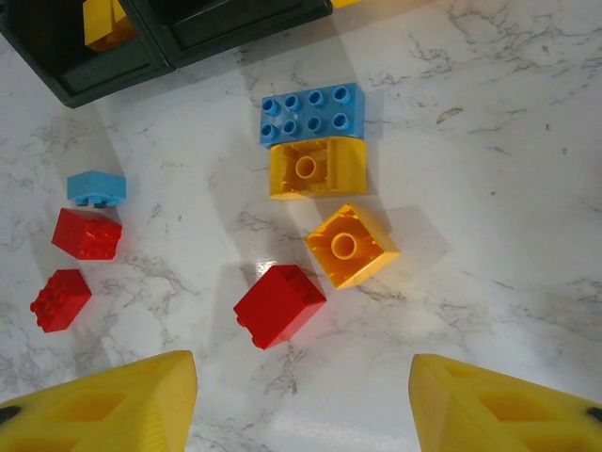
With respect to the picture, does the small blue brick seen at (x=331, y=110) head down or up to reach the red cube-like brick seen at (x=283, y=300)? down
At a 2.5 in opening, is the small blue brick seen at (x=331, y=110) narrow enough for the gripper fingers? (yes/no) yes
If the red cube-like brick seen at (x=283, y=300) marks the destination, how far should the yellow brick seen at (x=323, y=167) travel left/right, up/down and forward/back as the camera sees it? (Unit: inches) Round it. left by 1 in, then down by 3 in, then back by 0 in
